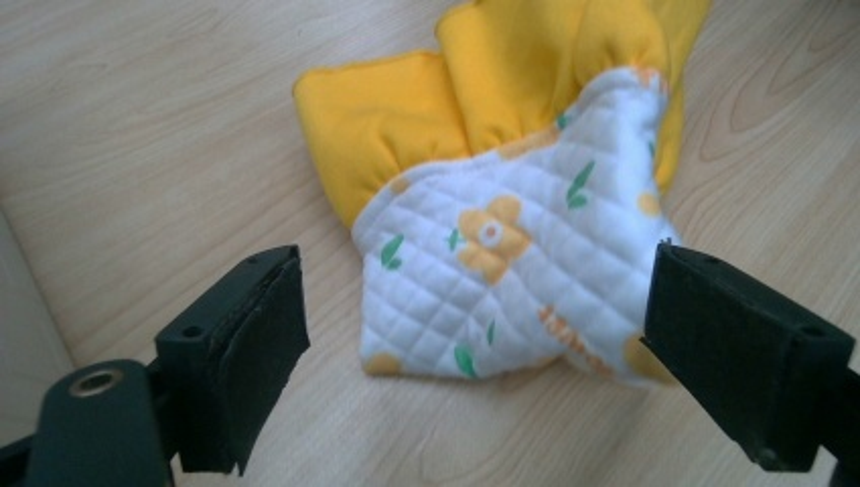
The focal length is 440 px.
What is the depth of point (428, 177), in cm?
16.8
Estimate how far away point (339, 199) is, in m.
0.180
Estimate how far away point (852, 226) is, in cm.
19.8
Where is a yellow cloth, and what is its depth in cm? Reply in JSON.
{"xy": [398, 112], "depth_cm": 18.2}
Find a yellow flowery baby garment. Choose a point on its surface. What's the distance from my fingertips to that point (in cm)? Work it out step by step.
Where the fingertips would meet: pixel (467, 273), depth: about 11.4 cm
Yellow flowery baby garment: pixel (493, 147), depth: about 16.8 cm
Forward = object depth - fingertip depth = 16.8 - 11.4 = 5.4 cm
Right of the fingertips: about 1.5 cm
Down from the fingertips: about -4.4 cm
Distance = sqrt(forward^2 + right^2 + down^2) = sqrt(5.4^2 + 1.5^2 + (-4.4)^2) = 7.1 cm
